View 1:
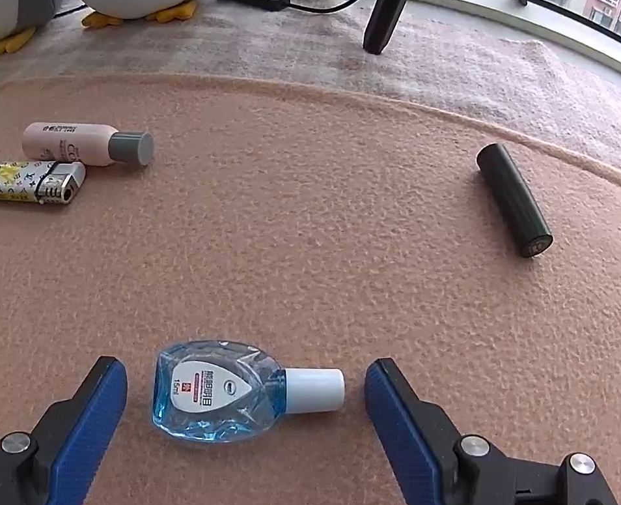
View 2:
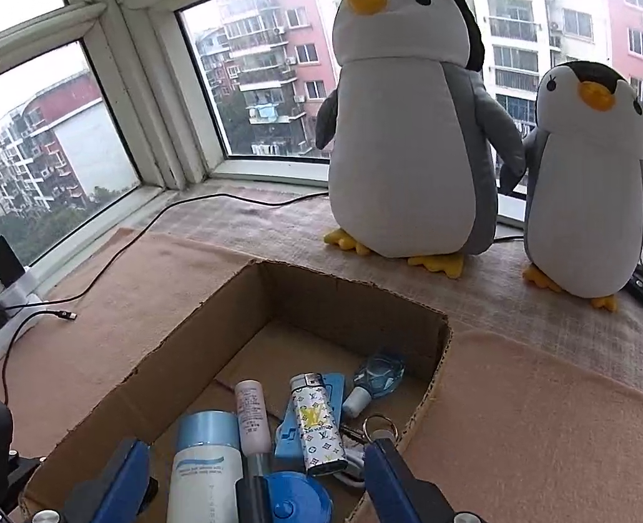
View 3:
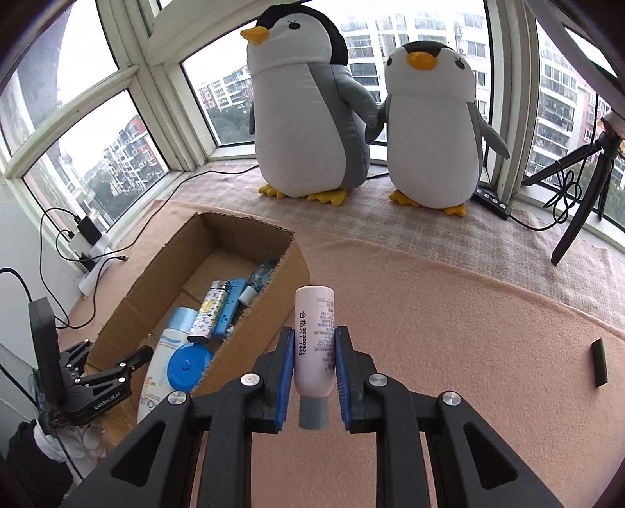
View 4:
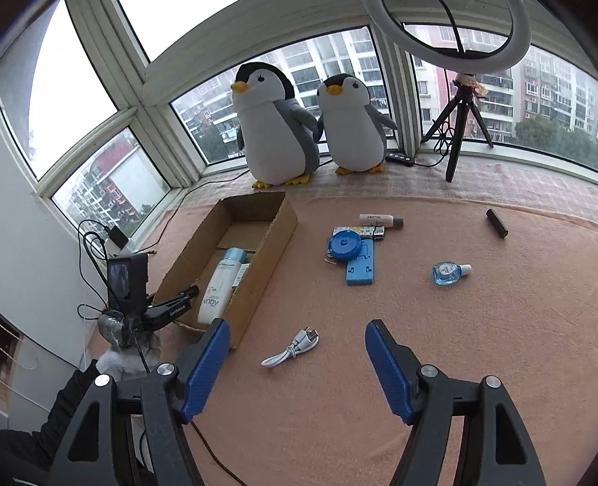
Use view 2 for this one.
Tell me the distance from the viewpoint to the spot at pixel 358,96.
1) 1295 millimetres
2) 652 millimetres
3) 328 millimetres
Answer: 3
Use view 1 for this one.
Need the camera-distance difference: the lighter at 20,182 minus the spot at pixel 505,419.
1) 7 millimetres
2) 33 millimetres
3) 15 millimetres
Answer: 2
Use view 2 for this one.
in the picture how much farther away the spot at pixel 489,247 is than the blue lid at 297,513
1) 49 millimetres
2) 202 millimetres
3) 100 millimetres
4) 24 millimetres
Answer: 2
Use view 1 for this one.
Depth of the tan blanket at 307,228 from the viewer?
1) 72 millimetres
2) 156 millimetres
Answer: 2
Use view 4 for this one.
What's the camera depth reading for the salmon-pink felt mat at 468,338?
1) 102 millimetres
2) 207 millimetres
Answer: 2
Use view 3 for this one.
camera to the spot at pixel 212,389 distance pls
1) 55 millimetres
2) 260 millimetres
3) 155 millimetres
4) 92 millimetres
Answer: 3
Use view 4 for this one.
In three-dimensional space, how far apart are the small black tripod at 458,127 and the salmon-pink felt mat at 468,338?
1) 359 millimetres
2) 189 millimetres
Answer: 1
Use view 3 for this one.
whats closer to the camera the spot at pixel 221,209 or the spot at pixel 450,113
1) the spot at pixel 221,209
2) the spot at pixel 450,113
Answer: 2
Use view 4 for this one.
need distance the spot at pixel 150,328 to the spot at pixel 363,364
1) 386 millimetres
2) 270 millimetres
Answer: 2
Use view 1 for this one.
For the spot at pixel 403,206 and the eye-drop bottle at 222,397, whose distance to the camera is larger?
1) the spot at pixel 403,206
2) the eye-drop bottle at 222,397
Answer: 1
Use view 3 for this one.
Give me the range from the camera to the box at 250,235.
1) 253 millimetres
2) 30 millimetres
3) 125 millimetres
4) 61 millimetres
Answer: 1
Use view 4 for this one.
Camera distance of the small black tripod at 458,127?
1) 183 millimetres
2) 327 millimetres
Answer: 2
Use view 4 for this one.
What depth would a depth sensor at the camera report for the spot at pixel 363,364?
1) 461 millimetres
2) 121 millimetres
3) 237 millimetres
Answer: 3
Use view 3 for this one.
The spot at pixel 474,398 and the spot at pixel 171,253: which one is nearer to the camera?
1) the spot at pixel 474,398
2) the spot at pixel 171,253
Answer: 1
